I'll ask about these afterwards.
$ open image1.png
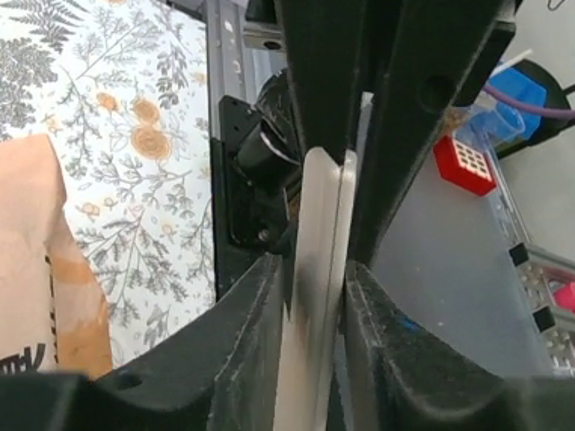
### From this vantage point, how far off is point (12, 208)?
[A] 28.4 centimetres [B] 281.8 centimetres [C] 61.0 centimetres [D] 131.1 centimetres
A

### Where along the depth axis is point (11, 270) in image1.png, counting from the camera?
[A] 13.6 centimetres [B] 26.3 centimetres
B

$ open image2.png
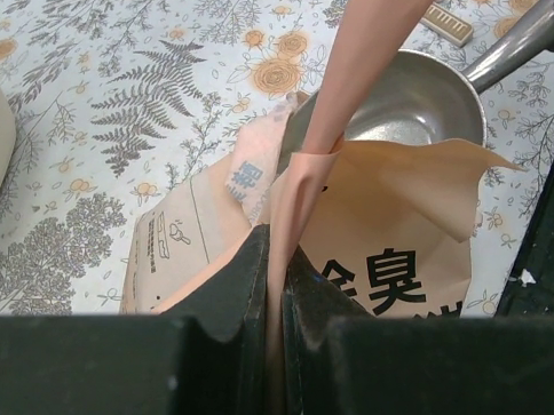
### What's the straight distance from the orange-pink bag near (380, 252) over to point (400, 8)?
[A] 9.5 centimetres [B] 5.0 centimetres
A

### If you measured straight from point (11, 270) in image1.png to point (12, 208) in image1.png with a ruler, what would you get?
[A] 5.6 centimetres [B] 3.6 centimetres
B

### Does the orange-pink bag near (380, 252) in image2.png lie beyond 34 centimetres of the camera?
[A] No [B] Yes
A

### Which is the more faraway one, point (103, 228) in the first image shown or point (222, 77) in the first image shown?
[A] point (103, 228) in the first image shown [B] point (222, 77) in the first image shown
B

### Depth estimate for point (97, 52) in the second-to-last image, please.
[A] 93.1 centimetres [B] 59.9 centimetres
B

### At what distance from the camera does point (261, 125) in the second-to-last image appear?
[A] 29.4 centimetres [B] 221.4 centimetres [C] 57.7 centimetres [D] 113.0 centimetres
C

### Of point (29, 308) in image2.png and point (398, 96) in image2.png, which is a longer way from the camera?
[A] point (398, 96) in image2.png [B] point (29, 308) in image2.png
B

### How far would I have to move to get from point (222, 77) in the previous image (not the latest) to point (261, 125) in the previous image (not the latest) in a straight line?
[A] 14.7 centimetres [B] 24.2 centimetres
A

